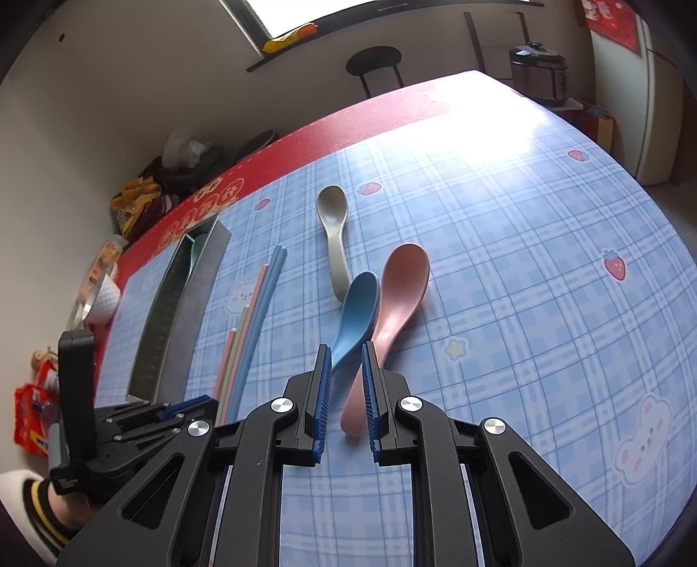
Tell me how far into the scene the surface at (527, 237) sits, measured from the camera. (Unit: cm)
Answer:
About 18.6 centimeters.
The surface at (175, 324) vs the surface at (552, 213): how much deeper into the scene is the first (cm)?
Answer:
The surface at (175, 324) sits 7.9 centimeters further back.
is the surface at (544, 335) closer than 8.8 centimeters to the camera
Answer:
No.
Does the surface at (302, 177) lie beyond 51 centimeters of the camera?
Answer:
No.
Report the depth value at the surface at (251, 301). (Unit: cm)
Answer:
I'd estimate 27.3 centimeters.
How far back from the lens is the surface at (465, 213) (cm)?
Answer:
Somewhere near 22.6 centimeters.
How much is the distance from the surface at (302, 177) to the surface at (175, 324) (cm)?
Answer:
About 27.4 centimeters apart.
